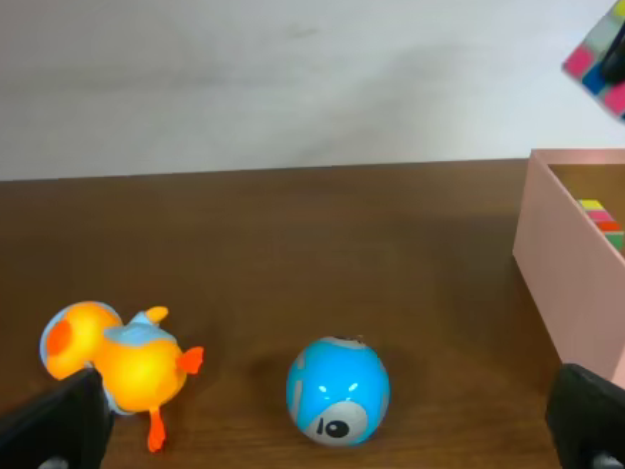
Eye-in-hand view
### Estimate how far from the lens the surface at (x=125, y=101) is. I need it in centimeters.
58.7 cm.

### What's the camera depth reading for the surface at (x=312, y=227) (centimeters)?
48.9 cm.

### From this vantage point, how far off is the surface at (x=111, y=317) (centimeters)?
31.3 cm.

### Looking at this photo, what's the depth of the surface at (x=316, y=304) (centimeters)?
38.1 cm.

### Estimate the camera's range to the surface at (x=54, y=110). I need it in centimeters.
59.7 cm.

